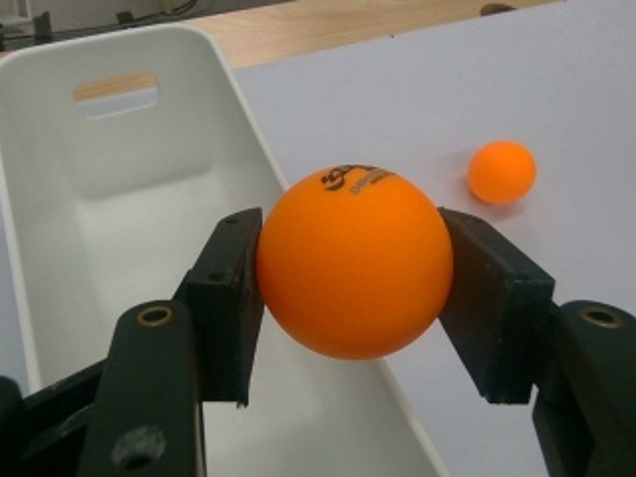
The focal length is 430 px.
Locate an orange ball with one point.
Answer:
(354,261)

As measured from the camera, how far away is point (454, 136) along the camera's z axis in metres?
0.321

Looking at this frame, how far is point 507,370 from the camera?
78 millimetres

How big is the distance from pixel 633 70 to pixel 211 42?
37.8cm

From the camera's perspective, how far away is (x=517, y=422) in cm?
22.1

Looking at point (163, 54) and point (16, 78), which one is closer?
point (16, 78)

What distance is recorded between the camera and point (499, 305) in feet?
0.249

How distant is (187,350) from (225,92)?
166mm

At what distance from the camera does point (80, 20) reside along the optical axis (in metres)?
1.422

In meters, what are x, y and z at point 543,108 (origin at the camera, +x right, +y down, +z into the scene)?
(0.179, -0.104, 0.347)

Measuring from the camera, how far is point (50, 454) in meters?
0.059

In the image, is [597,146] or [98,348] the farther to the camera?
[597,146]

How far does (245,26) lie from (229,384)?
39.2 centimetres

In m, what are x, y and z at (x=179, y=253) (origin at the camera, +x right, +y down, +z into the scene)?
(-0.079, 0.009, 0.245)

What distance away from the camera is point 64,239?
0.713 ft

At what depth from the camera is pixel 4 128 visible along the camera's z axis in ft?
0.566

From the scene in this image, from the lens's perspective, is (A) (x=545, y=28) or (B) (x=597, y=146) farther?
(A) (x=545, y=28)

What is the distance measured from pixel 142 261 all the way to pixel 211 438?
0.337ft
